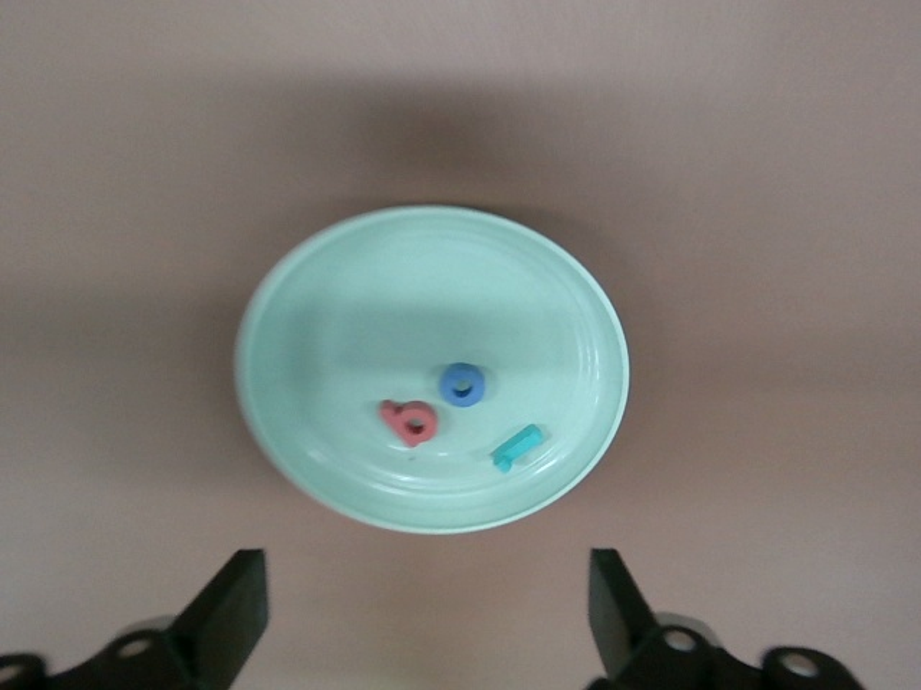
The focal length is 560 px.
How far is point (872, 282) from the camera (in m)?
0.287
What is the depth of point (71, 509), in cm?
35.8
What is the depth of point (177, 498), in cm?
35.5
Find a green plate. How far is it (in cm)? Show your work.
Location: (374, 288)
Opposite edges: (236, 370), (629, 370)
Size in pixels = 629 - 236 = 393 px
Real size ≈ 19.7 cm
Depth = focal length * real size / size in pixels = 560 * 19.7 / 393 = 28.1 cm
